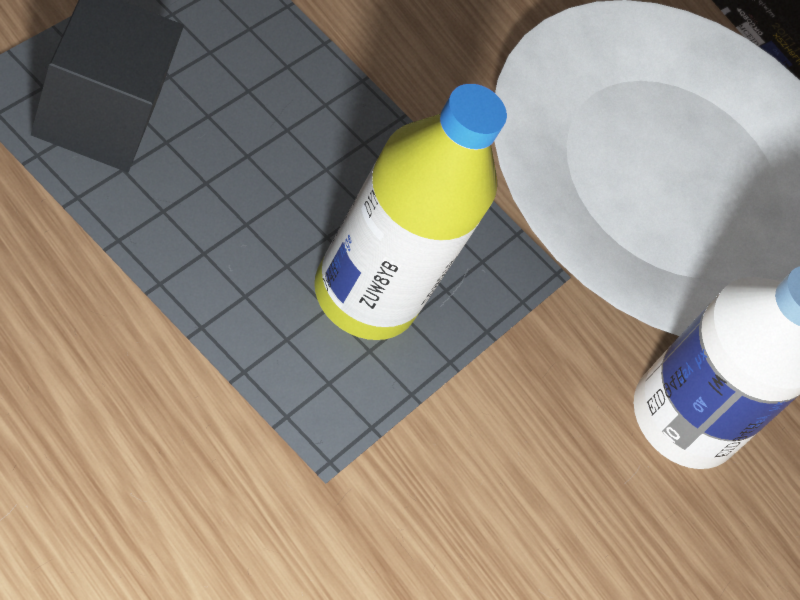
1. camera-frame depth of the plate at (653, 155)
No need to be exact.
~1.11 meters.
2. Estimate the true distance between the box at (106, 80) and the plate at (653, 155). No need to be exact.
~0.37 meters.
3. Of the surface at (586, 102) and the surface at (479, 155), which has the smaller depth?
The surface at (479, 155).
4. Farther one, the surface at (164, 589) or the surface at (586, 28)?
The surface at (586, 28).
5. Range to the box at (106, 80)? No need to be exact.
~0.92 meters.
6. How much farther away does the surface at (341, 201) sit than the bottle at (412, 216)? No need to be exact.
~0.14 meters.
